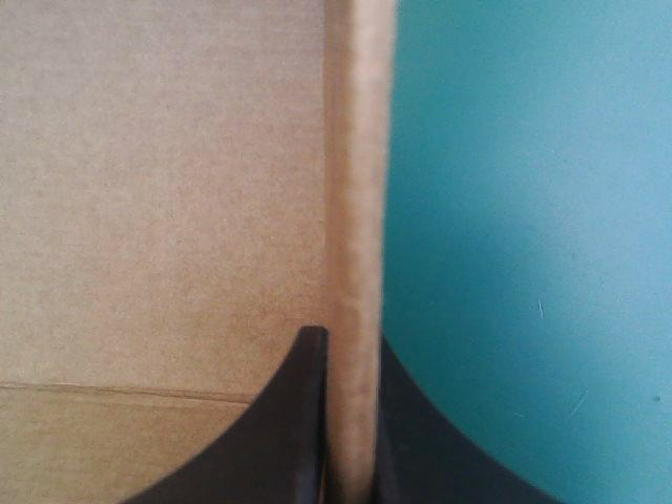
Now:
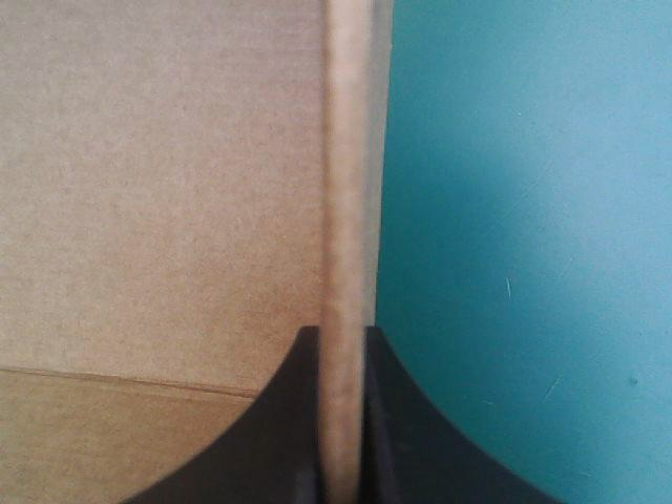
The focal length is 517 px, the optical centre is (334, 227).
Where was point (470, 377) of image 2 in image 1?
[501, 390]
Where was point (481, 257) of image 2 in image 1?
[514, 278]
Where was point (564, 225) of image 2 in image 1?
[593, 252]
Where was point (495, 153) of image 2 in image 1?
[530, 184]
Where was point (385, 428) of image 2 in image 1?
on the gripper
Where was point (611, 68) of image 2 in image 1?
[639, 114]
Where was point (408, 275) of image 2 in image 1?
[445, 292]
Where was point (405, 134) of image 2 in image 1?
[447, 164]
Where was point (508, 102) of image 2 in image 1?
[544, 139]
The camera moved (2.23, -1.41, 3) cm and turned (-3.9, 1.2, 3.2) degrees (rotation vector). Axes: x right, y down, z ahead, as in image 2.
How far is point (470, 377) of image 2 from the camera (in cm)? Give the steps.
Same point in image 1: (501, 390)
Lens distortion: small
Corrected for the turn = (501, 390) rotated by (3.9, -1.2, -3.2) degrees = (494, 342)
Shift in y = 342 - 377 = -35 px
Pixels from centre = 342 - 227 = 115 px
Depth = (focal length · move down - pixels from centre · move ahead) / shift = (517 · (-1.41) - 115 · 3) / (-35) = (-728.97 - 345) / (-35) = -1073.97 / (-35) = 30.7 cm
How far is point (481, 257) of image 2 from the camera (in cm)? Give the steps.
Same point in image 1: (514, 278)
Lens distortion: small
Corrected for the turn = (514, 278) rotated by (3.9, -1.2, -3.2) degrees = (503, 233)
Shift in y = 233 - 257 = -24 px
Pixels from centre = 233 - 227 = 6 px
Depth = (focal length · move down - pixels from centre · move ahead) / shift = (517 · (-1.41) - 6 · 3) / (-24) = (-728.97 - 18) / (-24) = -746.97 / (-24) = 31.1 cm
